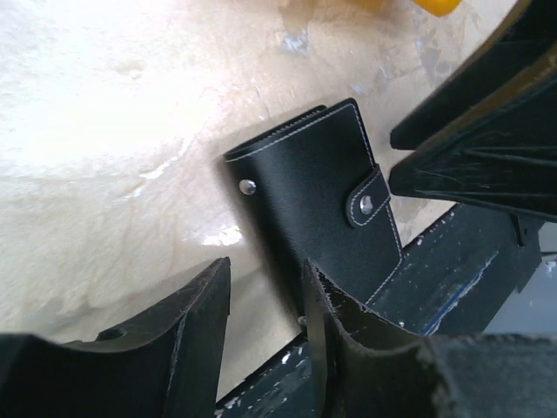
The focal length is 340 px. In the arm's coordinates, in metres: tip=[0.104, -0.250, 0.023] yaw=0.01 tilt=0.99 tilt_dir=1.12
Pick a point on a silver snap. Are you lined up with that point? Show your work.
Silver snap: pixel (248, 187)
Spot straight below the gripper: (249, 264)
Error right in the image ≈ -0.009 m
Error up in the image ≈ 0.035 m
Image right, in the arm's axes = (cos(yaw), sin(yaw)) = (cos(0.01), sin(0.01)) = (1.000, 0.010)
Image up, in the arm's axes = (-sin(yaw), cos(yaw)) = (-0.010, 1.000)
Move = error right × image right + error up × image up = -0.009 × (1.000, 0.010) + 0.035 × (-0.010, 1.000) = (-0.009, 0.035) m
Goal = tip + move = (0.104, -0.250) + (-0.009, 0.035) = (0.095, -0.215) m
Distance to move = √((-0.009)² + 0.035²) = 0.036 m
Lined up (within 0.02 m)? 0.036 ≥ 0.02, so no
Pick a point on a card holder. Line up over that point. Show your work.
Card holder: pixel (312, 186)
Spot straight below the gripper: (249, 264)
Error right in the image ≈ 0.021 m
Error up in the image ≈ 0.036 m
Image right, in the arm's axes = (cos(yaw), sin(yaw)) = (cos(0.01), sin(0.01)) = (1.000, 0.010)
Image up, in the arm's axes = (-sin(yaw), cos(yaw)) = (-0.010, 1.000)
Move = error right × image right + error up × image up = 0.021 × (1.000, 0.010) + 0.036 × (-0.010, 1.000) = (0.021, 0.036) m
Goal = tip + move = (0.104, -0.250) + (0.021, 0.036) = (0.125, -0.214) m
Distance to move = √(0.021² + 0.036²) = 0.042 m
Lined up before the move (within 0.02 m)? 0.042 ≥ 0.02, so no
